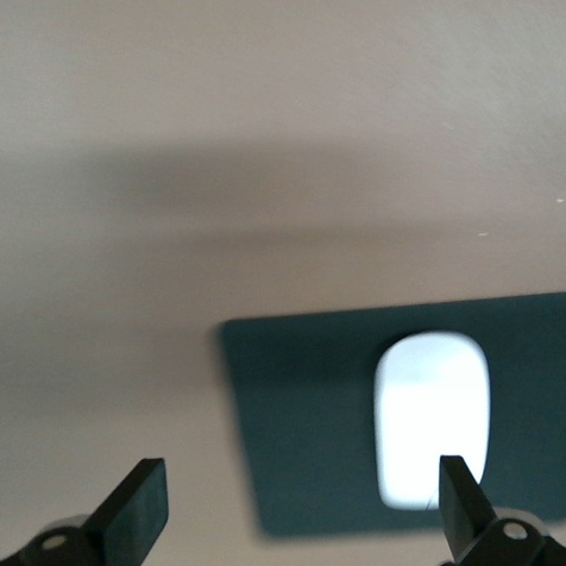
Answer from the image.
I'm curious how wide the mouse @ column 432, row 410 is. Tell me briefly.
The width across the mouse @ column 432, row 410 works out to 0.067 m.

